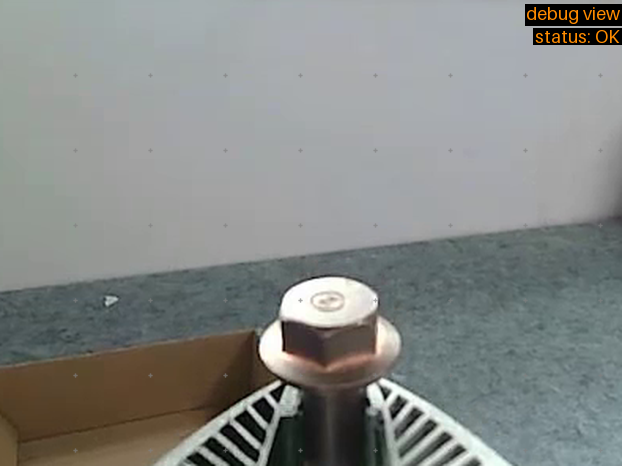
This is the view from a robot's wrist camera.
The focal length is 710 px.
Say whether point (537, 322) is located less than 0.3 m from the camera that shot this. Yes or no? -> No
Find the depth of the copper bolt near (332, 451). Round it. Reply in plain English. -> About 0.12 m.
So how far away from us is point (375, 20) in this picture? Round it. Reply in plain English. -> It's 0.49 m away.
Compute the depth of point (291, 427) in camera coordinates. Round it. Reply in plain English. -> About 0.12 m from the camera.
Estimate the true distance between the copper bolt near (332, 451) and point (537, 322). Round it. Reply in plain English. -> Looks like 0.42 m.
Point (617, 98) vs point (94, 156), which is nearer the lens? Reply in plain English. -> That's point (94, 156).
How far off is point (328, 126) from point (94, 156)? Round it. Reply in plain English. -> It comes to 0.16 m.
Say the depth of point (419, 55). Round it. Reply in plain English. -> Close to 0.52 m.
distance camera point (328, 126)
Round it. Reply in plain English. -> About 0.52 m.
